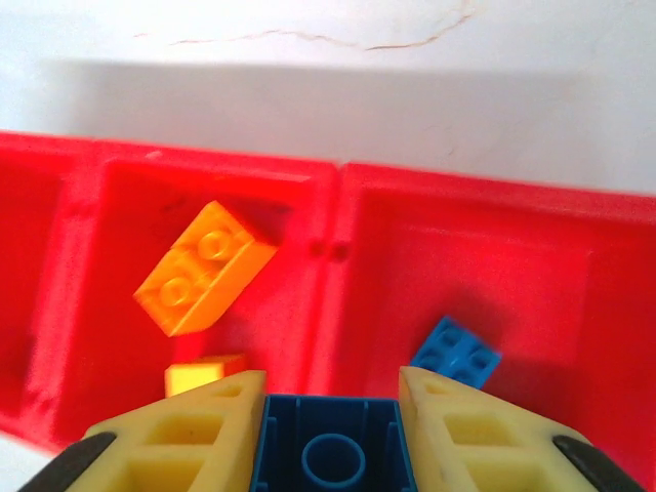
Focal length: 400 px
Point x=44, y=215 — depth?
10.9 in

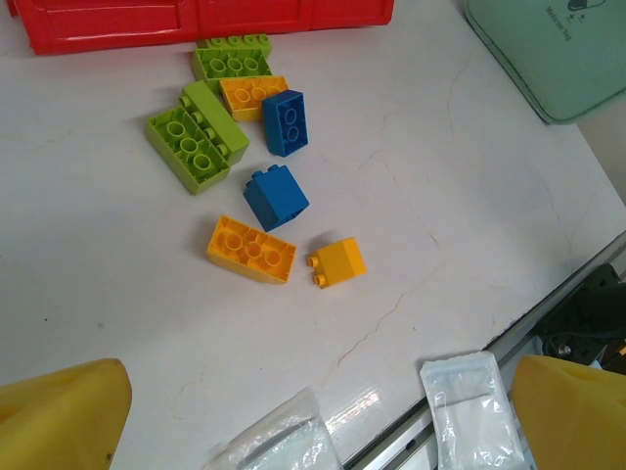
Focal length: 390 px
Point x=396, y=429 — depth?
12.4 in

